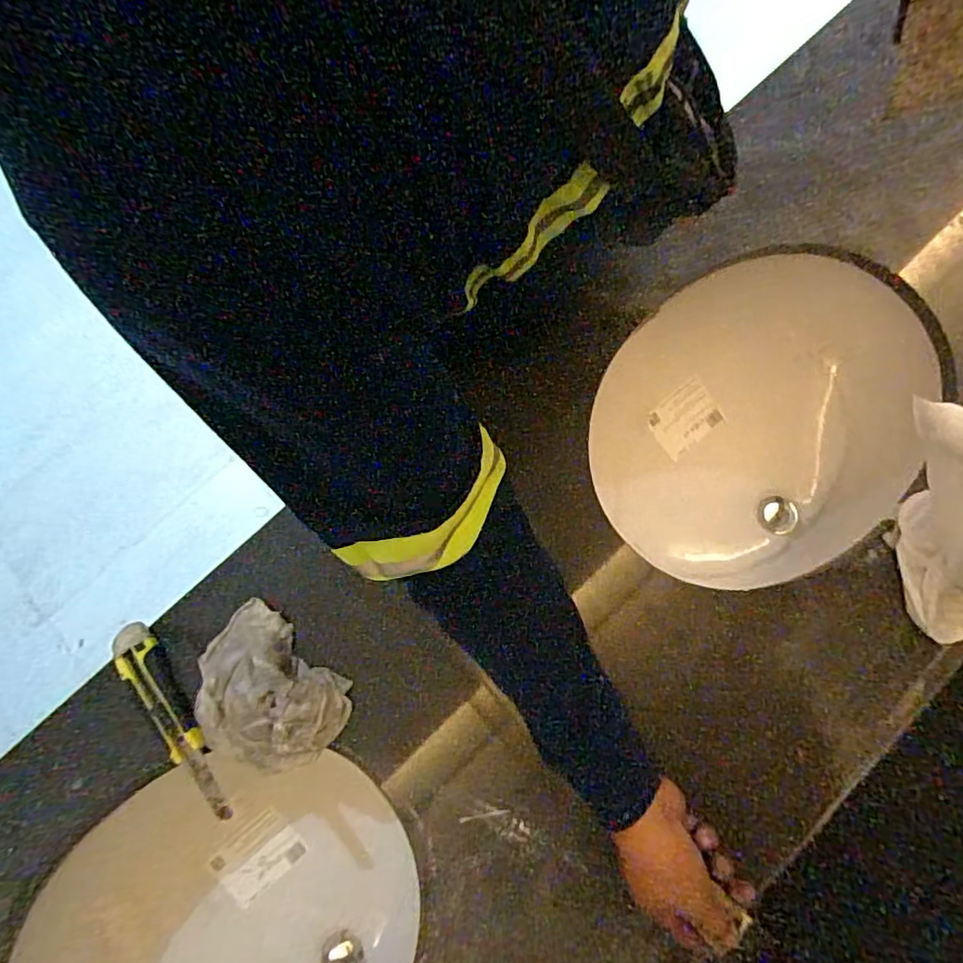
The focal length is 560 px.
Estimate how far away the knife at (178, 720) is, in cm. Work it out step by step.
Edge pixels: (123, 626), (220, 820)
Physical size across the line of sight ≈ 21.5 cm
Size in the image = √((220 - 123)² + (820 - 626)²) = 217 px
Depth = focal length × physical size / size in the image = 560 × 21.5 / 217 = 55.5 cm
